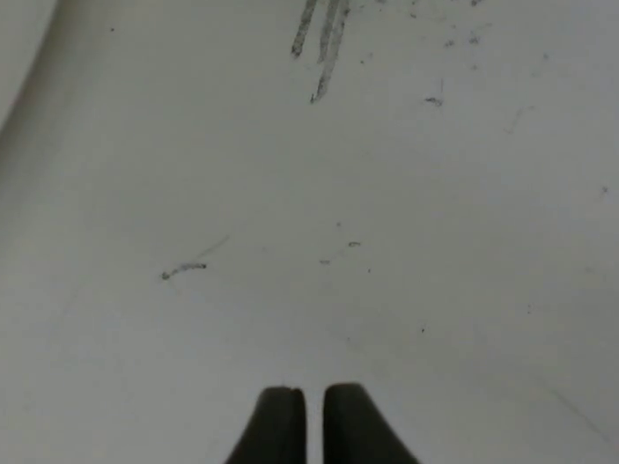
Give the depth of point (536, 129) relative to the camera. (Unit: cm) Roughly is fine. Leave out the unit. 31
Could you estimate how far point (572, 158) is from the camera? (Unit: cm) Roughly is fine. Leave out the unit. 31
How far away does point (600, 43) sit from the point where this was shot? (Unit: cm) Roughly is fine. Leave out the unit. 33
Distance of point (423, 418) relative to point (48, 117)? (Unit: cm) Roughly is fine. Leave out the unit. 17
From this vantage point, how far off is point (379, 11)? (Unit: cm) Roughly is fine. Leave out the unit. 33
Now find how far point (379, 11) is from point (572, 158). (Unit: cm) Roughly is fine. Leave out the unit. 10
